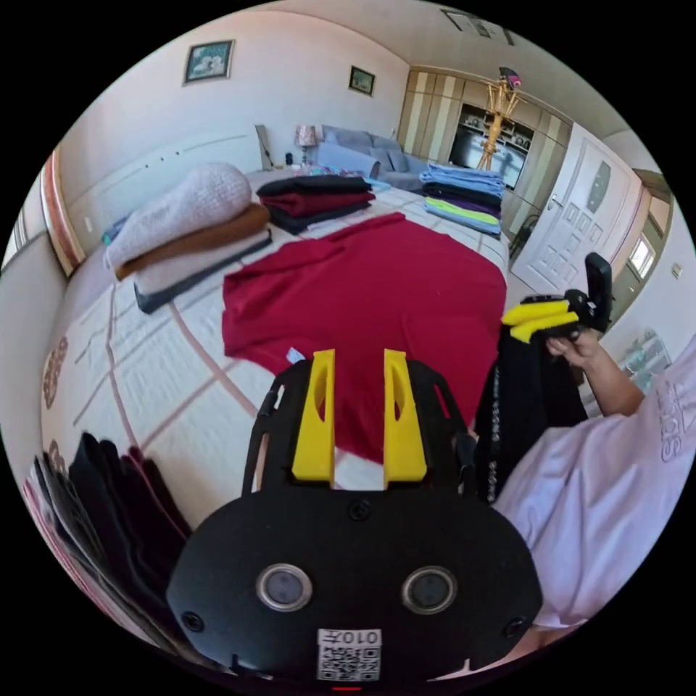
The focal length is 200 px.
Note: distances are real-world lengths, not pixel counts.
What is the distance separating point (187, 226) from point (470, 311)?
1.883ft

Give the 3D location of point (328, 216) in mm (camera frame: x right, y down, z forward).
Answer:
(-64, -409, 514)

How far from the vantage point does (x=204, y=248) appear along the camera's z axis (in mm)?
314

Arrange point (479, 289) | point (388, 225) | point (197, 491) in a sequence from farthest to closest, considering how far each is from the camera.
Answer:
1. point (388, 225)
2. point (479, 289)
3. point (197, 491)

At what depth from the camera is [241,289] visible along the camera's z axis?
33.6 centimetres

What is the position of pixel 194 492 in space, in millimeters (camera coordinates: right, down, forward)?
(-184, 162, 165)

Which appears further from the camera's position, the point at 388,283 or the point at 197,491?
the point at 388,283

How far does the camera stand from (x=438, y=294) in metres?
0.381

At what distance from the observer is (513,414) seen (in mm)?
316

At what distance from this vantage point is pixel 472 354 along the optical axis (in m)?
0.310

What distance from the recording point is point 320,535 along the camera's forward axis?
0.133ft

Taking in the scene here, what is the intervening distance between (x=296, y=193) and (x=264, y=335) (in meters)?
0.423

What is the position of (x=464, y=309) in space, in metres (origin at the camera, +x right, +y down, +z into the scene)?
(0.233, -0.093, 0.370)

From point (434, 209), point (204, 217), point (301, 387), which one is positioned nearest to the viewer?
point (301, 387)

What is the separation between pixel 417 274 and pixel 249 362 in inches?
14.75

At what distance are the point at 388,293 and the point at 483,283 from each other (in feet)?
1.012

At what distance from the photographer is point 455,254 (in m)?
0.510

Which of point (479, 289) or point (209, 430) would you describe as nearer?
point (209, 430)

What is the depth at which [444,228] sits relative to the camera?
26.08 inches

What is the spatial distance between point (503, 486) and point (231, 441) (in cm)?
41.1

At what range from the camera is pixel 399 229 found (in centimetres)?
56.3

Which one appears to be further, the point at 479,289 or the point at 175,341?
the point at 479,289

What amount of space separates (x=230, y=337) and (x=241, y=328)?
2.2 centimetres
